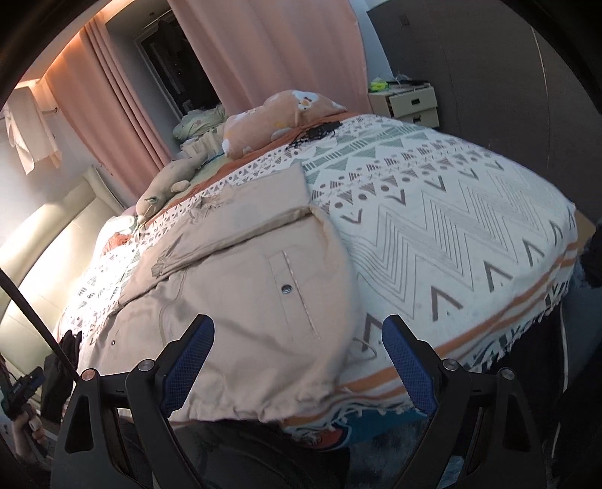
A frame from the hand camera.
pixel (363, 318) depth value ... 25.3 centimeters
which farther pixel (312, 404) vs the jacket at pixel (233, 301) ... the jacket at pixel (233, 301)
the bedspread at pixel (470, 211) depth from viewpoint ... 28.8 centimeters
pixel (440, 192) z-depth ... 34.4 centimeters
depth to pixel (487, 315) ... 18.6 centimeters
